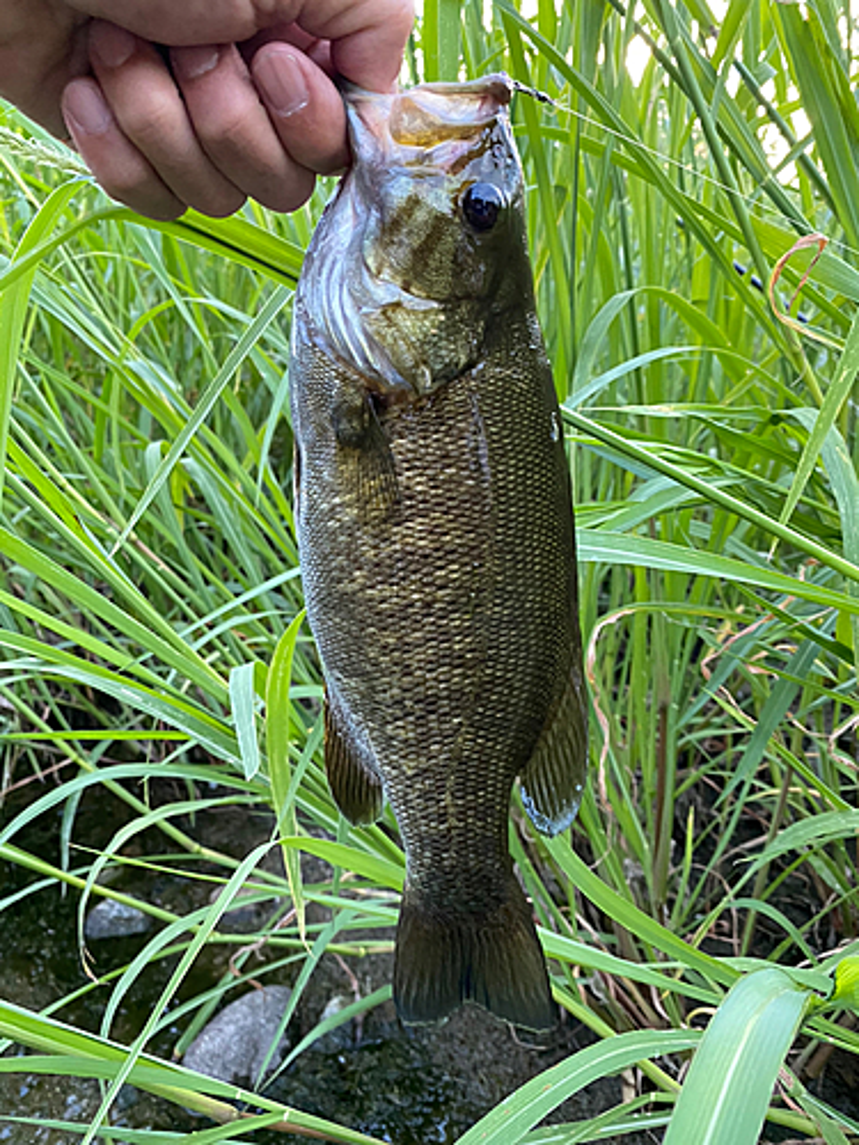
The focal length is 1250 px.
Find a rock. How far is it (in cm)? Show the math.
Location: (241, 1038)
Edge pixels: (200, 1072), (289, 990)
Size in the image = √((289 − 200)² + (1072 − 990)²) = 121 px
Physical size ≈ 4.8 cm
Distance from the camera = focal length × physical size / size in the image = 1250 × 4.8 / 121 = 49.6 cm
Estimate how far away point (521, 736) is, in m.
0.31
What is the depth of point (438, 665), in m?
0.30
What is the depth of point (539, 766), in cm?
31.7
